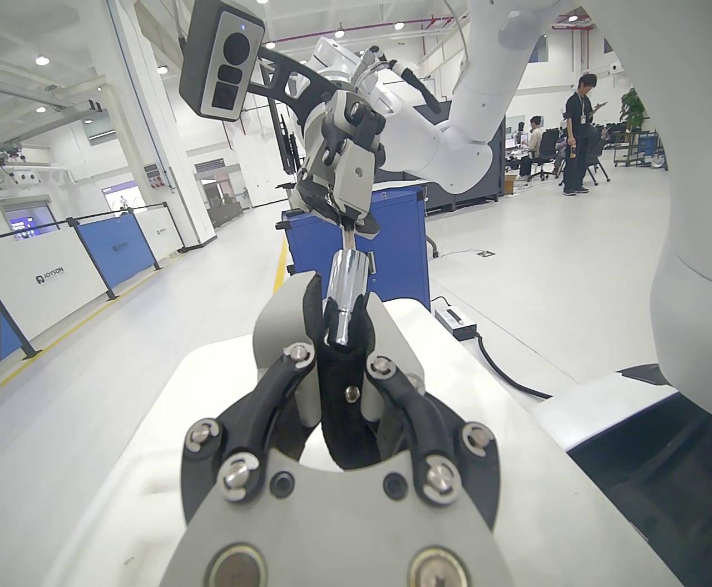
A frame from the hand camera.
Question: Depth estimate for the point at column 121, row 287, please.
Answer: 13.4 ft

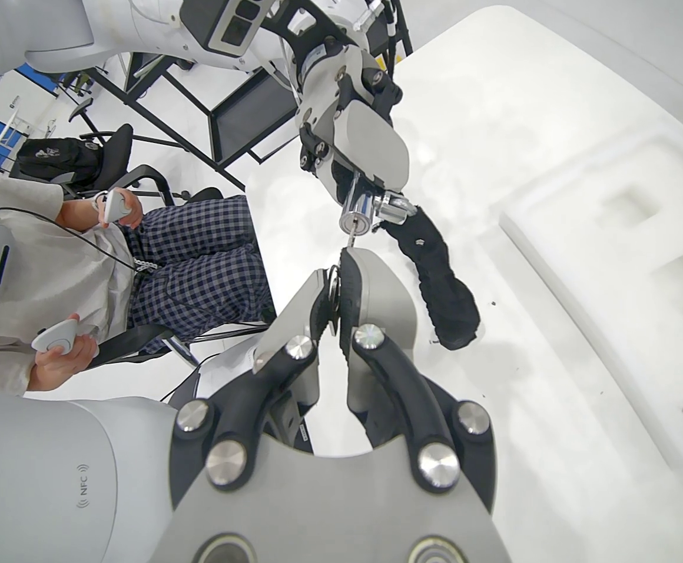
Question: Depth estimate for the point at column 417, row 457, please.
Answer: 0.2 ft

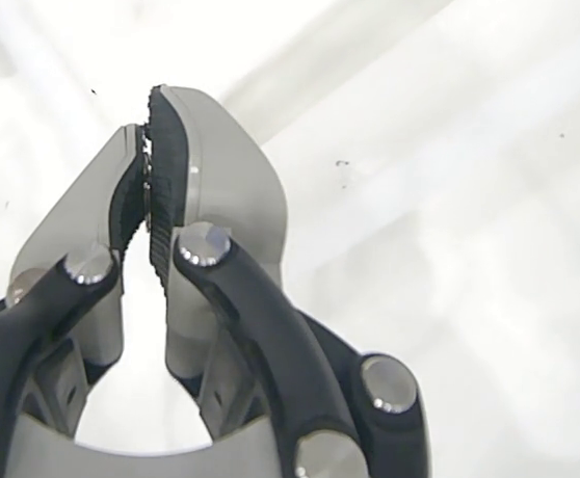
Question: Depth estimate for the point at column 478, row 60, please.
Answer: 0.6 ft

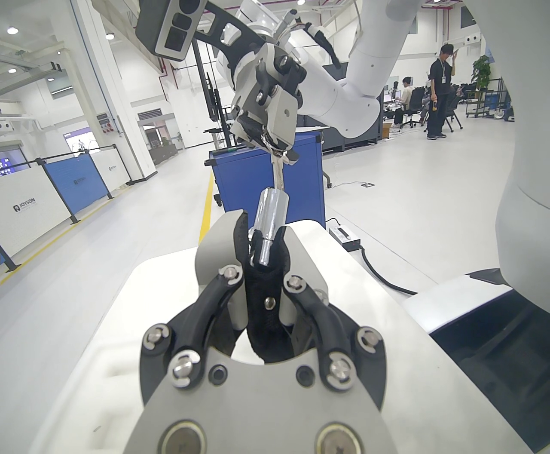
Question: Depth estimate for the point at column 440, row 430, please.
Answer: 0.6 ft

